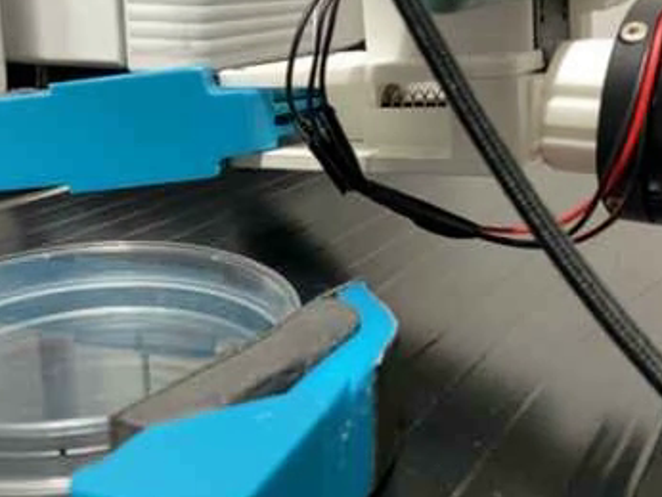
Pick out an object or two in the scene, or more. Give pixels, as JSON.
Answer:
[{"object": "clear petri dish", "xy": [52, 350]}]

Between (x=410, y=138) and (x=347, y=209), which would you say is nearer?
(x=410, y=138)

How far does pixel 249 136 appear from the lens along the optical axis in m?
0.248

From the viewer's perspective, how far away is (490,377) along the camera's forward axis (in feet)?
0.698

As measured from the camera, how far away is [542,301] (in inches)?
10.18

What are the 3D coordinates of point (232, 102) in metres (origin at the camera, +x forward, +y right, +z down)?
(0.246, -0.028, -0.042)

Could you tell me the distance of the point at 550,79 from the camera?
0.697ft

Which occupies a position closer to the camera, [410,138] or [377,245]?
[410,138]

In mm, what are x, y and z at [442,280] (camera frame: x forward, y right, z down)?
(274, 36, 10)

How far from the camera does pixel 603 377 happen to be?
0.214 meters

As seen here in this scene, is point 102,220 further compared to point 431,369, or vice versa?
point 102,220

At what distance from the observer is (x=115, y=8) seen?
39.6 centimetres

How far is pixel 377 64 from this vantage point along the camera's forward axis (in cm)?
23.2

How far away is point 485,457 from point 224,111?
0.124m

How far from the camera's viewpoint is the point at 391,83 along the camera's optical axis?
0.235 m

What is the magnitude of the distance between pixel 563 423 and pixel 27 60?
32.0 centimetres

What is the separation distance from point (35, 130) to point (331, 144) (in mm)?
94

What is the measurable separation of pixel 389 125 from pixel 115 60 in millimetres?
212
